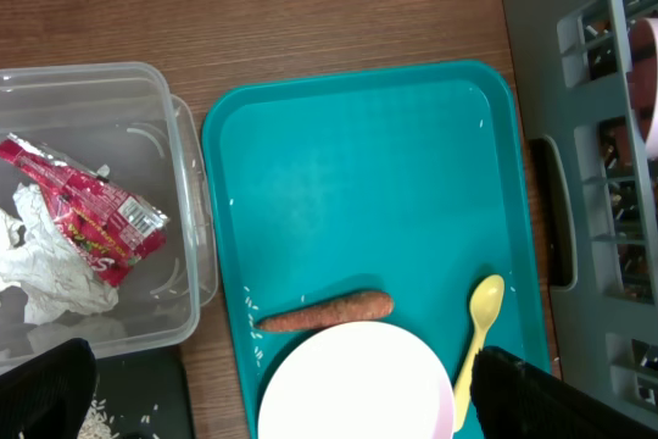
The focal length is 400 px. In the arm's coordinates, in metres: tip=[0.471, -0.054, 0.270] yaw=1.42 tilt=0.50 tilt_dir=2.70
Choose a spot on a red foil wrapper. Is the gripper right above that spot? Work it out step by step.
Red foil wrapper: pixel (106, 220)
Where the gripper would land: (239, 262)
Error right in the image ≈ -0.108 m
Error up in the image ≈ 0.036 m
Image right, in the arm's axes = (cos(yaw), sin(yaw)) = (cos(1.42), sin(1.42)) = (0.150, 0.989)
Image up, in the arm's axes = (-sin(yaw), cos(yaw)) = (-0.989, 0.150)
Move = error right × image right + error up × image up = -0.108 × (0.150, 0.989) + 0.036 × (-0.989, 0.150) = (-0.052, -0.101) m
Target = tip + move = (0.471, -0.054) + (-0.052, -0.101) = (0.419, -0.155) m
Length of the move = √((-0.052)² + (-0.101)²) = 0.114 m
Lined up (within 0.02 m)? 0.114 ≥ 0.02, so no
